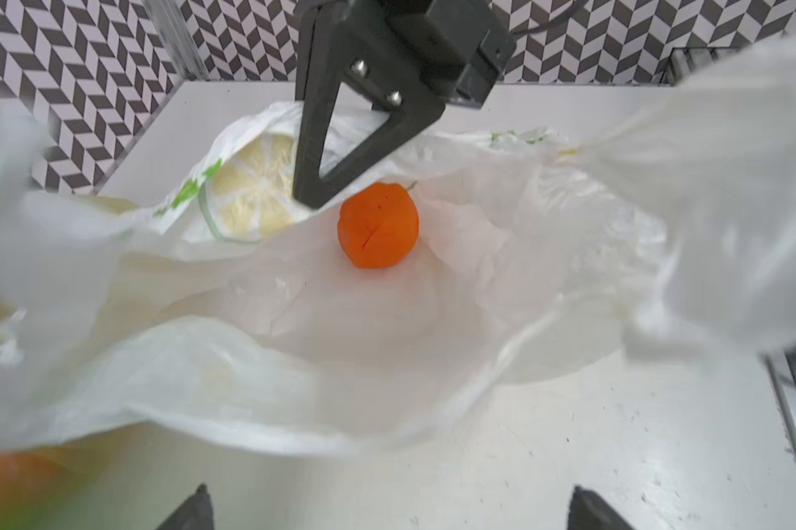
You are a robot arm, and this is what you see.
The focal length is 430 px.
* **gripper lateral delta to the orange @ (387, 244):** Right 2 centimeters
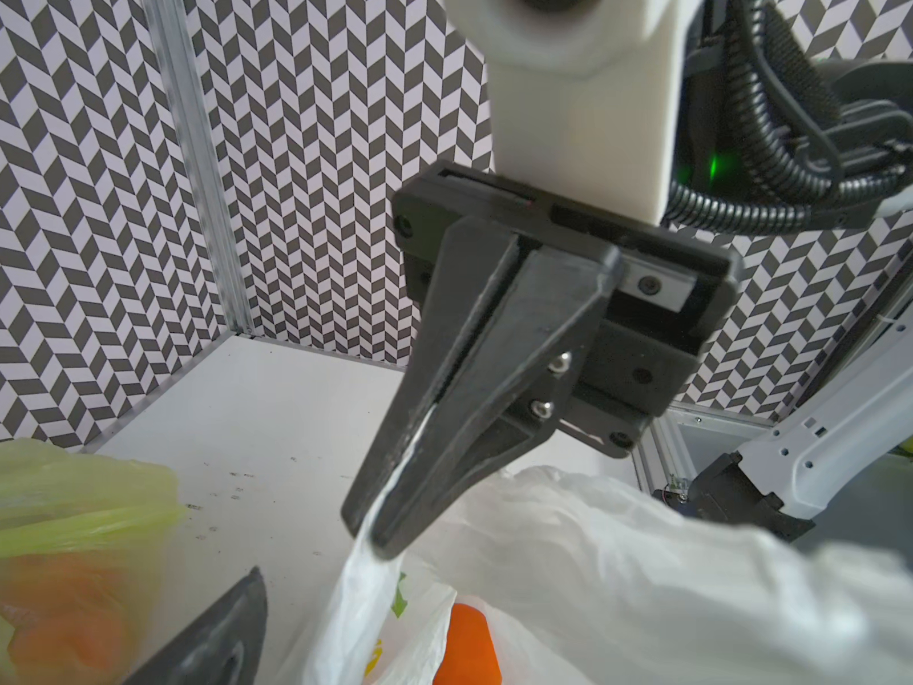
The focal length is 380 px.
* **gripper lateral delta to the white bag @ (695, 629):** Right 5 centimeters
